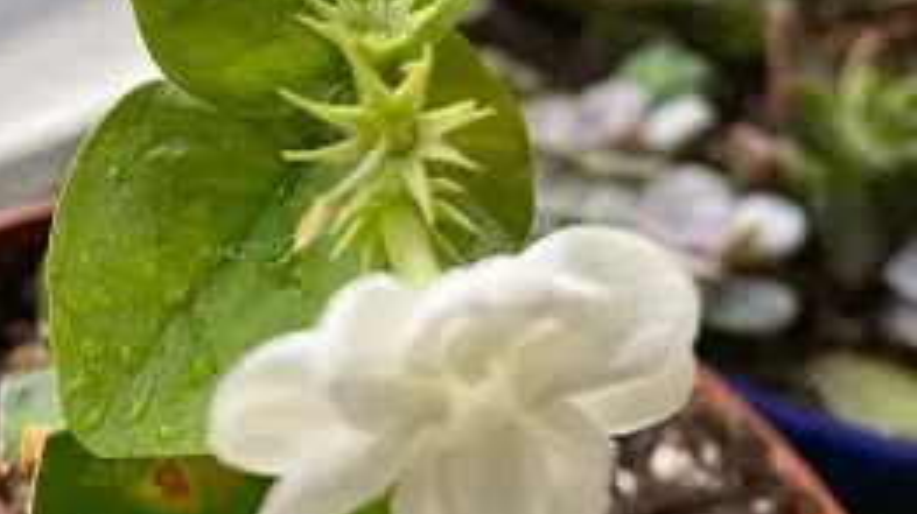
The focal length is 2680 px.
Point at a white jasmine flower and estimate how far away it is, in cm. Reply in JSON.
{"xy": [467, 403], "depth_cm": 19.8}
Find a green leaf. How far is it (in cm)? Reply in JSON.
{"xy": [222, 250], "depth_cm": 22.7}
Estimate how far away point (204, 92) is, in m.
0.230
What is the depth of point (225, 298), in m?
0.225
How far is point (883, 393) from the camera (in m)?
0.351
